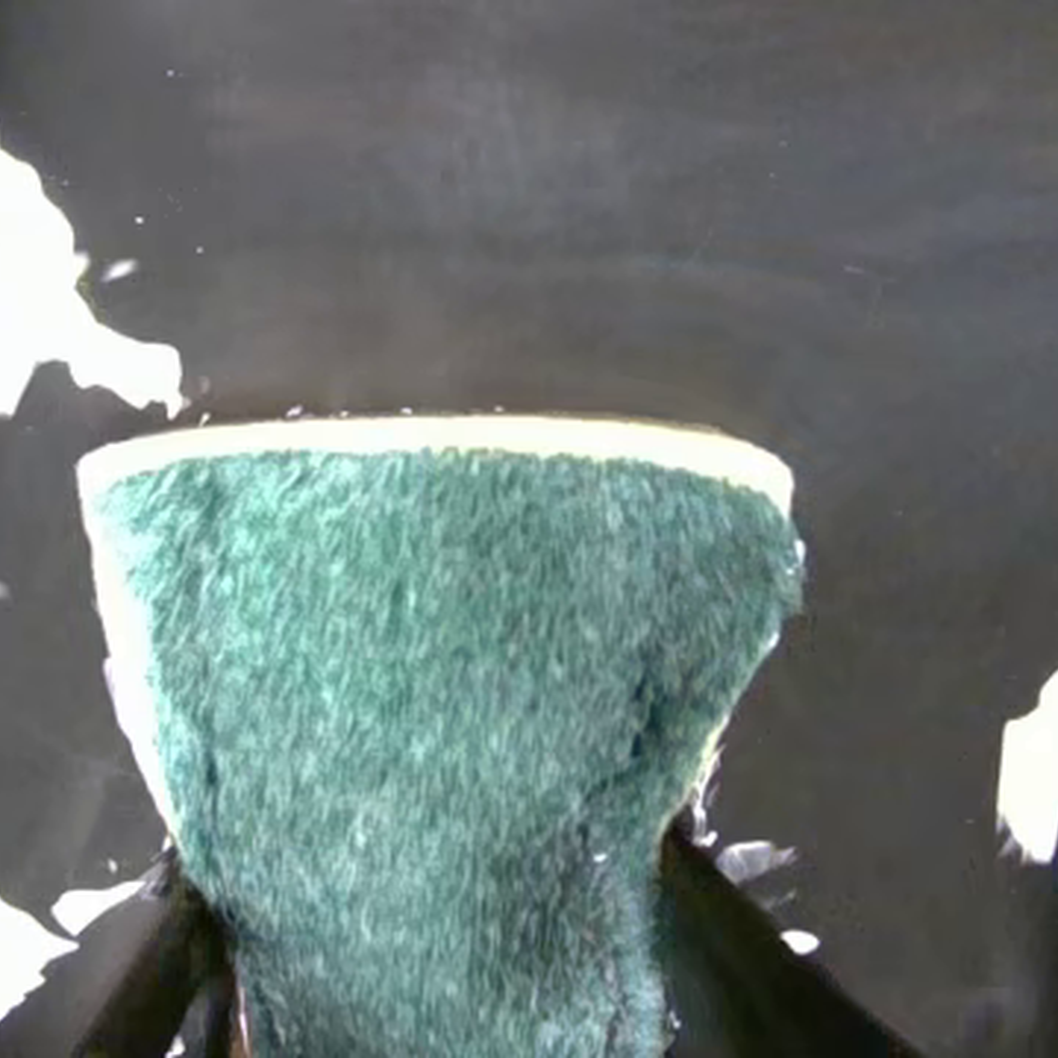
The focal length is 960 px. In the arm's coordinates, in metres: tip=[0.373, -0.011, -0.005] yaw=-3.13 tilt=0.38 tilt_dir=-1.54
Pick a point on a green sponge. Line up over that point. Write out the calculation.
Green sponge: at (442, 736)
Going straight down, the gripper lands at: (432, 868)
Gap right in the image ≈ 0.001 m
Gap up in the image ≈ 0.019 m
Image right, in the arm's axes = (cos(yaw), sin(yaw)) = (cos(-3.13), sin(-3.13)) = (-1.000, -0.012)
Image up, in the arm's axes = (-sin(yaw), cos(yaw)) = (0.012, -1.000)
Move = gap right × image right + gap up × image up = 0.001 × (-1.000, -0.012) + 0.019 × (0.012, -1.000) = (-0.001, -0.019) m
Goal = tip + move = (0.373, -0.011) + (-0.001, -0.019) = (0.372, -0.030) m
Distance to move = √((-0.001)² + (-0.019)²) = 0.019 m
Already lined up (within 0.02 m)? 0.019 < 0.02, so yes
